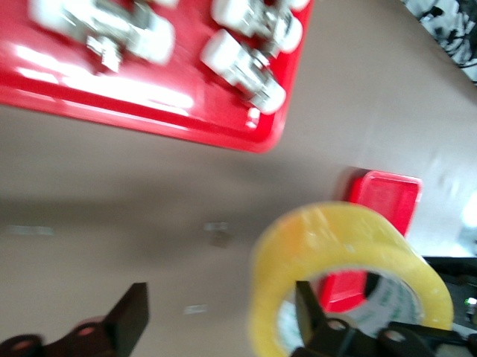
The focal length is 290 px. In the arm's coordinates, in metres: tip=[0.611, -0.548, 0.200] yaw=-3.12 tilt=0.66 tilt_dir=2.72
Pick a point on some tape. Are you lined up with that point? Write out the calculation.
Tape: at (318, 239)
Where the gripper would land if lowered straight down: (125, 186)
Error right in the image ~ 0.058 m
Error up in the image ~ 0.021 m, ignoring height (the point only appears below the landing spot because of the viewpoint)
Image right, in the arm's axes = (cos(yaw), sin(yaw)) = (cos(-3.12), sin(-3.12)) = (-1.000, -0.022)
Image up, in the arm's axes = (-sin(yaw), cos(yaw)) = (0.022, -1.000)
Move = error right * image right + error up * image up = 0.058 * (-1.000, -0.022) + 0.021 * (0.022, -1.000) = (-0.058, -0.022) m
Target = tip + move = (0.611, -0.548) + (-0.058, -0.022) = (0.553, -0.570) m
Length of the move = sqrt((-0.058)**2 + (-0.022)**2) = 0.062 m
Lined up (within 0.02 m)? 0.062 >= 0.02, so no
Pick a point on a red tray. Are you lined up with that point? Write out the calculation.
Red tray: at (177, 100)
Where the gripper would land if lowered straight down: (125, 186)
Error right in the image ~ 0.072 m
Error up in the image ~ 0.089 m
Image right, in the arm's axes = (cos(yaw), sin(yaw)) = (cos(-3.12), sin(-3.12)) = (-1.000, -0.022)
Image up, in the arm's axes = (-sin(yaw), cos(yaw)) = (0.022, -1.000)
Move = error right * image right + error up * image up = 0.072 * (-1.000, -0.022) + 0.089 * (0.022, -1.000) = (-0.070, -0.091) m
Target = tip + move = (0.611, -0.548) + (-0.070, -0.091) = (0.541, -0.639) m
Length of the move = sqrt((-0.070)**2 + (-0.091)**2) = 0.115 m
Lined up (within 0.02 m)? 0.115 >= 0.02, so no
